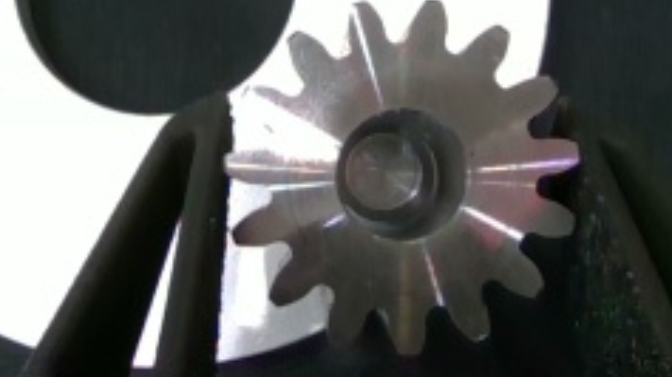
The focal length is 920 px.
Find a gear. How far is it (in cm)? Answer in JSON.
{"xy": [404, 162], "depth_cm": 11.1}
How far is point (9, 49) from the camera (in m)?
0.161
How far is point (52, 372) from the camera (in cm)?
7.8
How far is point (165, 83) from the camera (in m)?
0.165
